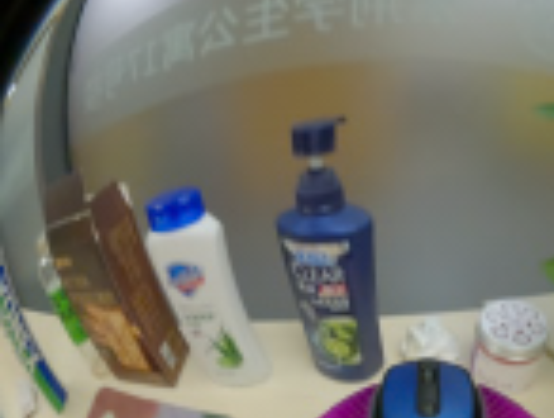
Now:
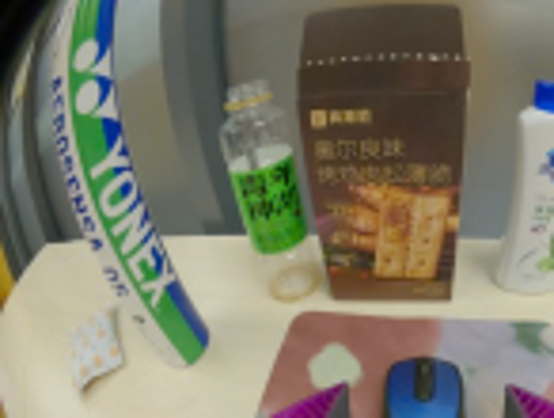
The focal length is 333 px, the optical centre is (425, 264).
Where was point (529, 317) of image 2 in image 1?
[217, 410]
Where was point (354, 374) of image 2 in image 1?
out of view
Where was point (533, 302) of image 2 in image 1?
[231, 395]
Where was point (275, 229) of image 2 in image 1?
[72, 329]
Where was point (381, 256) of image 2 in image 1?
[117, 352]
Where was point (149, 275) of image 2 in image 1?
[28, 355]
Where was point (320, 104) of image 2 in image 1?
[56, 255]
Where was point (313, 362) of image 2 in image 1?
out of view
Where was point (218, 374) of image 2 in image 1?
out of view
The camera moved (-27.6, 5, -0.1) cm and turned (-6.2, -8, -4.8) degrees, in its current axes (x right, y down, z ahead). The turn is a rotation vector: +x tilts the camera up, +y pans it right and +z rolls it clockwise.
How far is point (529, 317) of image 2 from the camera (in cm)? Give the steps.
In image 1: (217, 410)
Lens distortion: too large to triangulate
Depth by eye ≈ 30.5 cm
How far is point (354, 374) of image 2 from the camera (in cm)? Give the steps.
In image 1: out of view, so can't triangulate
Depth by eye ≈ 25.5 cm
